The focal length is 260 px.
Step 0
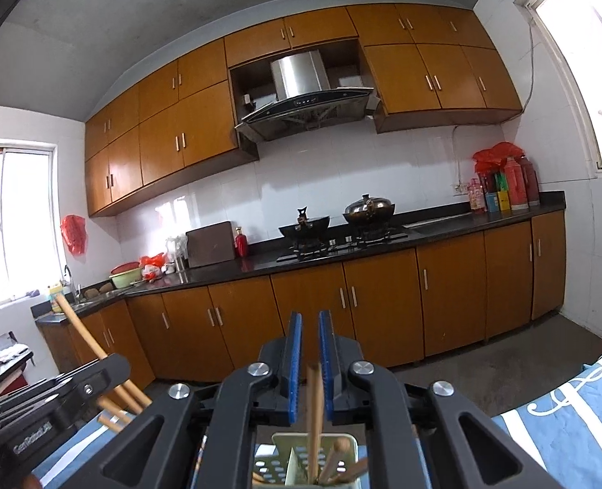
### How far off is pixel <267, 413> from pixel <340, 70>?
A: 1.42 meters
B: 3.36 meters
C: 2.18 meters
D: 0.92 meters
C

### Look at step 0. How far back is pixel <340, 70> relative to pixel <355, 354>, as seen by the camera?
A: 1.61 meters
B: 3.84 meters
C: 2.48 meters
A

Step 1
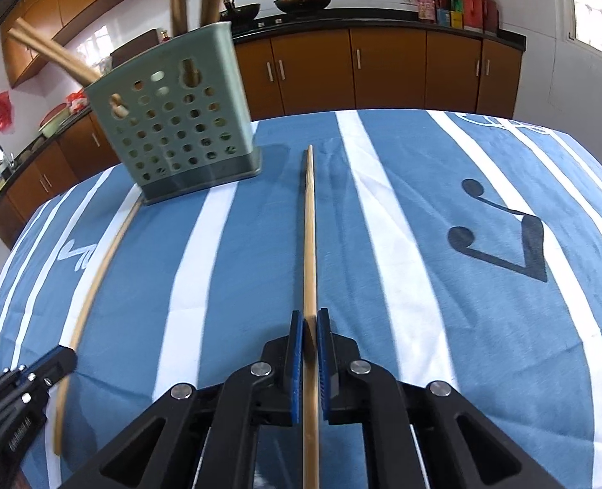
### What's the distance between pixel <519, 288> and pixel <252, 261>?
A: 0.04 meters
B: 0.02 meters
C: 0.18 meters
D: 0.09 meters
C

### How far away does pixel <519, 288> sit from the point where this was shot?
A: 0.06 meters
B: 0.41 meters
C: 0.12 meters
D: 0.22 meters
C

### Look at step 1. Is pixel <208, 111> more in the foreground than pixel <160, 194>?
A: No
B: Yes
B

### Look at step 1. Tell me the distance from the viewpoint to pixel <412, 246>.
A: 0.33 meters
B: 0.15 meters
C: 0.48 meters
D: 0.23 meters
B

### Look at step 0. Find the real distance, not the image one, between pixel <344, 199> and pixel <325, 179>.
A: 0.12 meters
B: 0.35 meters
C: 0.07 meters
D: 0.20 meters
D

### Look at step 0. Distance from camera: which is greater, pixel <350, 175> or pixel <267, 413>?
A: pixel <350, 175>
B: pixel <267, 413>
A

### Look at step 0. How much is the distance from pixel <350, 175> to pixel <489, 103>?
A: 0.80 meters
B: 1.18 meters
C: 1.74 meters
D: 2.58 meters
B

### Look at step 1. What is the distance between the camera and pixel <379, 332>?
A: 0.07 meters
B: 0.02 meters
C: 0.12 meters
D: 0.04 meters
C

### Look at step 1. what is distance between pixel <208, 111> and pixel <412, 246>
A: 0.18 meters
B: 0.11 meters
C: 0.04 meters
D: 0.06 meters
A

